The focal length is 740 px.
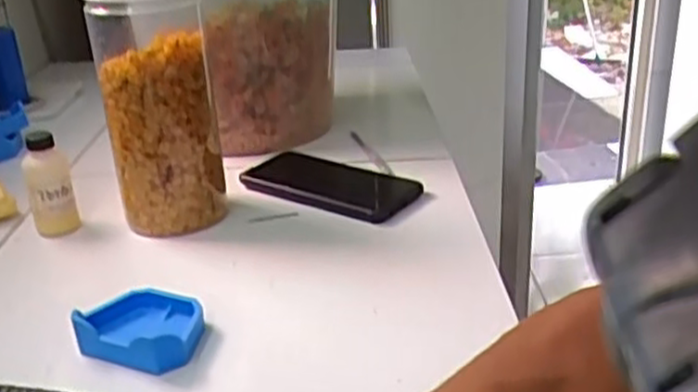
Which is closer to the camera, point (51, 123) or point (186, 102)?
point (186, 102)

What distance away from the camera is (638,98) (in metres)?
2.762

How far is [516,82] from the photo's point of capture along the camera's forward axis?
167.2 centimetres

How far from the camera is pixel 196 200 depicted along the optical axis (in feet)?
1.998

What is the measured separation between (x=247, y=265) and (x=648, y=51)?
2.511 metres

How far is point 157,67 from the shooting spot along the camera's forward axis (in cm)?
55.7

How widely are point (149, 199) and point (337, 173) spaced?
201 millimetres

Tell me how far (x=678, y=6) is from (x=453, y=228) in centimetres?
235.2

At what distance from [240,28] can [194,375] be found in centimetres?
38.7

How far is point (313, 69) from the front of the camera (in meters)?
0.763

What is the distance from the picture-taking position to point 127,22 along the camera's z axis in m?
0.557

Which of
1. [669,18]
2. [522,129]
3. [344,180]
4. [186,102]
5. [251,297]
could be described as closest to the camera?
[251,297]

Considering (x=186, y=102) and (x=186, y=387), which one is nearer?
(x=186, y=387)

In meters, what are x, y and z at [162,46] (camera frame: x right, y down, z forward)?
(-0.143, -0.115, 0.569)

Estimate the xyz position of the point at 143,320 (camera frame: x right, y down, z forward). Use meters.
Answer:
(-0.137, 0.083, 0.493)

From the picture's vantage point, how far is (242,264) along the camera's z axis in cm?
56.7

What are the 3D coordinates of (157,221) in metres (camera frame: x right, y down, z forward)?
(-0.158, 0.021, 0.609)

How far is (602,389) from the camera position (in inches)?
12.80

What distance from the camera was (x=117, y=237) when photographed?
62.5 centimetres

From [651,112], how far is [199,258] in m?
2.509

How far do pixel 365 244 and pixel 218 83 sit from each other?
262mm

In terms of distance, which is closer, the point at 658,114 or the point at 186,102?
the point at 186,102

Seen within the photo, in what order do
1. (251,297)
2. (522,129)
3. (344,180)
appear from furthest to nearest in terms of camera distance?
(522,129) → (344,180) → (251,297)
